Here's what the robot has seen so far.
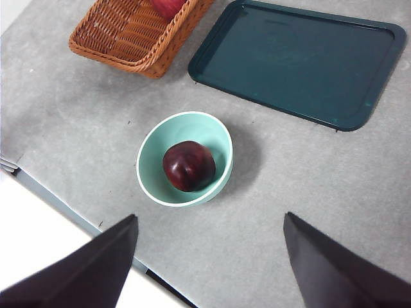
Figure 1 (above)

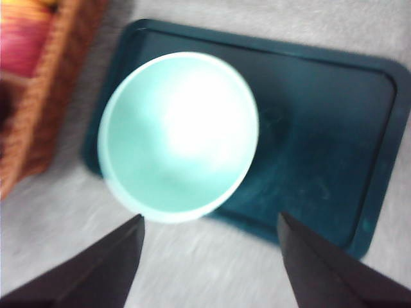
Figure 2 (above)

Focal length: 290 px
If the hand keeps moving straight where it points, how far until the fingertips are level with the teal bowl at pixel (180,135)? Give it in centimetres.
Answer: 14.9
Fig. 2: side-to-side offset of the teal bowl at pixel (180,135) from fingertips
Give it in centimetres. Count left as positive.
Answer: +2.8
